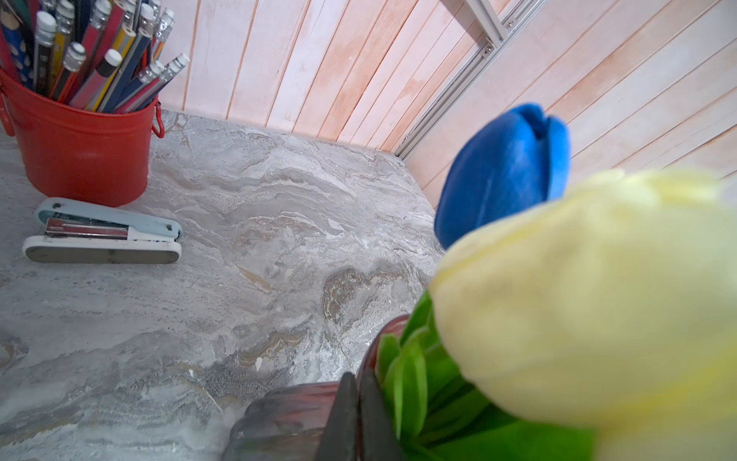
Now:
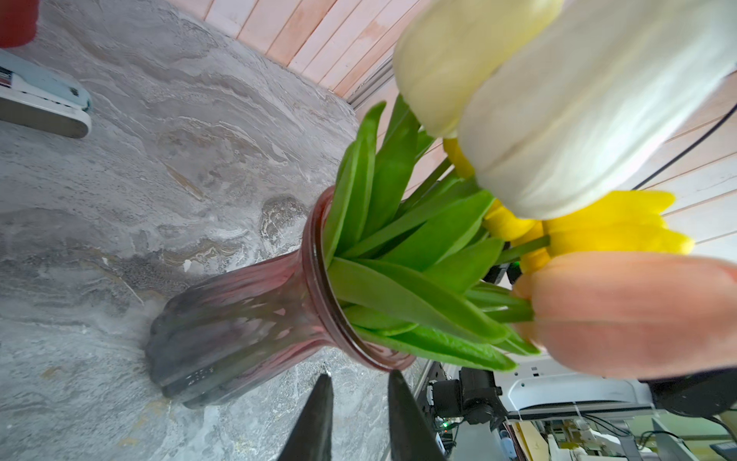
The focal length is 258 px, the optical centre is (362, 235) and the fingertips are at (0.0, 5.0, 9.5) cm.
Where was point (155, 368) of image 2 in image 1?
out of view
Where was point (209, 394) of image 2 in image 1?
out of view
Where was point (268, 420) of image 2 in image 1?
out of view
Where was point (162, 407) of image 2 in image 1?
out of view
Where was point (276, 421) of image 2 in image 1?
out of view
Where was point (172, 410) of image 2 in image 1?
out of view
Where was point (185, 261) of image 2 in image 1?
[257, 360]
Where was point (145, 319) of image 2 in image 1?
[224, 429]
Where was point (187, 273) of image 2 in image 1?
[259, 372]
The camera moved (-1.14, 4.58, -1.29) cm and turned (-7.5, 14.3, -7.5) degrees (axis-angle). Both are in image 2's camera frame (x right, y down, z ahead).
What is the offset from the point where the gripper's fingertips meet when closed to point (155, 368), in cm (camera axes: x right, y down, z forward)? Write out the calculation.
Match in image 1: out of view, so can't triangulate
Depth by eye ≈ 20.8 cm
Right of the camera ≈ -16.6 cm
Down from the camera ≈ 10.0 cm
From the fingertips = (right, down, depth) − fingertips = (-16.6, 10.0, 20.8) − (0.0, 5.0, 9.5) = (-16.6, 5.0, 11.3) cm
Between the fingers? no
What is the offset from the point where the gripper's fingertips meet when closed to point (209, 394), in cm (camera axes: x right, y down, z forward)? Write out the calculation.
Match in image 1: out of view, so can't triangulate
Depth by eye ≈ 20.4 cm
Right of the camera ≈ -12.1 cm
Down from the camera ≈ 11.7 cm
From the fingertips = (right, down, depth) − fingertips = (-12.1, 11.7, 20.4) − (0.0, 5.0, 9.5) = (-12.1, 6.7, 10.9) cm
Between the fingers? no
